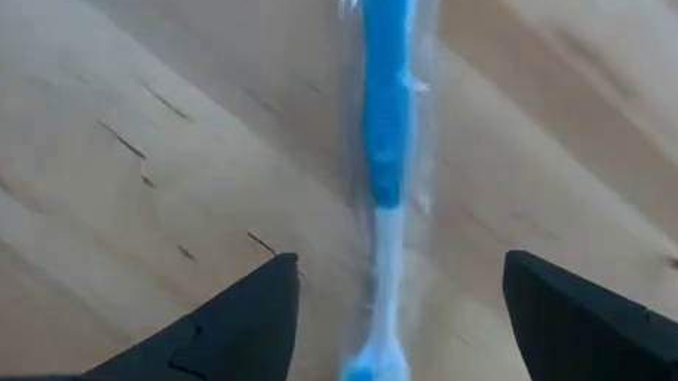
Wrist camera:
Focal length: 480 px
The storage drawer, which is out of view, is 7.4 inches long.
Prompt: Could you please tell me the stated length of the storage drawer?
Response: The storage drawer is 7.4 inches long.

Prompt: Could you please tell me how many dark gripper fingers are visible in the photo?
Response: There are two dark gripper fingers visible.

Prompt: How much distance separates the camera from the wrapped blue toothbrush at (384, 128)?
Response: 101 mm

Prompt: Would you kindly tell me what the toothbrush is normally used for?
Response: It is normally used for cleaning teeth.

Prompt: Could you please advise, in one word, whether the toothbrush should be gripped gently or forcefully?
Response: Gently

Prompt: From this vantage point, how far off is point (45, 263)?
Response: 108 mm

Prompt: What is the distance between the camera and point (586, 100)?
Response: 103 mm

